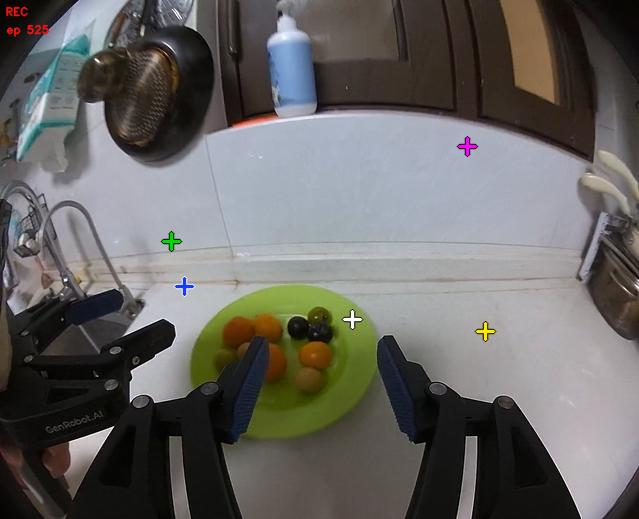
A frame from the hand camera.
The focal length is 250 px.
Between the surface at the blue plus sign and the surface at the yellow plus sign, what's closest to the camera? The surface at the yellow plus sign
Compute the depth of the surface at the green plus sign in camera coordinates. 15.2 in
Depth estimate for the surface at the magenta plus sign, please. 10.0 in
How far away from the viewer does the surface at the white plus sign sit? 11.5 in
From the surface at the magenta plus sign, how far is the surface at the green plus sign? 19.6 in
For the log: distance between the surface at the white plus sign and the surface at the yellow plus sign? 7.2 in
